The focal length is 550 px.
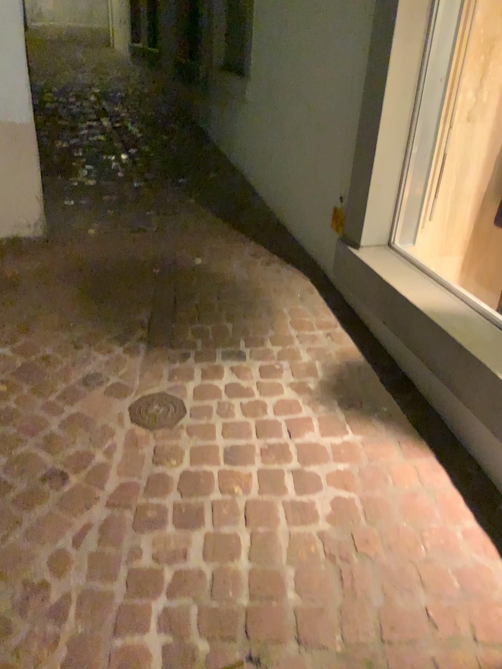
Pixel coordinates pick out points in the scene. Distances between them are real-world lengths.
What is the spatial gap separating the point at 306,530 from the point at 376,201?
145cm

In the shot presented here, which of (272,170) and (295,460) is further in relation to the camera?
(272,170)

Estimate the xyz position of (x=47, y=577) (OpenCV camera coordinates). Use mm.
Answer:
(-497, 613, 1359)

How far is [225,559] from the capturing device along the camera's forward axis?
1435 millimetres

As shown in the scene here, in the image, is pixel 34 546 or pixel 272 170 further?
pixel 272 170

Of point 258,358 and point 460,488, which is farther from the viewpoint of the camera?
point 258,358

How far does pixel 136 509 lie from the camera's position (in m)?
1.56

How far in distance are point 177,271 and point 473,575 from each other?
1902mm

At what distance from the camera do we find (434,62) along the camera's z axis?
221 cm

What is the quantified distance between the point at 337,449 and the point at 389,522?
0.30m

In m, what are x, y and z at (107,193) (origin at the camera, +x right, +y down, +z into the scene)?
(-0.95, -0.89, 3.70)

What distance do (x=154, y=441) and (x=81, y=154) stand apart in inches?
129

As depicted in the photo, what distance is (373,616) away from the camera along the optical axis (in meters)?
1.33

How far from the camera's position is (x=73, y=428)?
1.79m

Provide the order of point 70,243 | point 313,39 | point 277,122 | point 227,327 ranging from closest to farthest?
point 227,327 < point 313,39 < point 70,243 < point 277,122

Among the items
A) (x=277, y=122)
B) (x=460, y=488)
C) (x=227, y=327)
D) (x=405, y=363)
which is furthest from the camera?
(x=277, y=122)

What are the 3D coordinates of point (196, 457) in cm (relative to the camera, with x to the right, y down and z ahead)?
(-17, 41, 174)

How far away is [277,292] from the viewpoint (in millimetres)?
2654

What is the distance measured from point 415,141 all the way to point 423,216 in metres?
0.35

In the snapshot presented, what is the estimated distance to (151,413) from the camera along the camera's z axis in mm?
1901

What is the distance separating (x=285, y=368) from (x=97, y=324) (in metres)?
0.81

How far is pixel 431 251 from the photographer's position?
8.66 ft

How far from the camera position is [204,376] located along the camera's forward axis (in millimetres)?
2096
